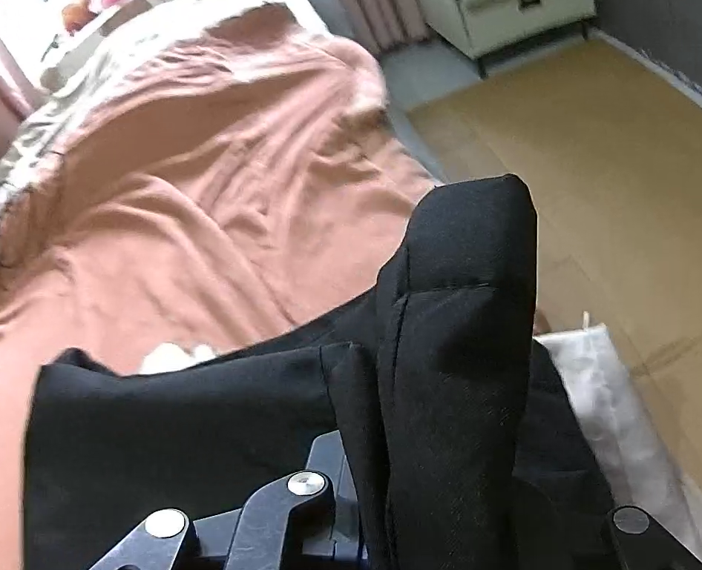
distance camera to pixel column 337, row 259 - 36.2 cm
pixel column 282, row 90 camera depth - 58.6 cm
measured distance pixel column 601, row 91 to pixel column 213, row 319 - 103.6 cm
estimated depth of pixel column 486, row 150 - 96.6 cm
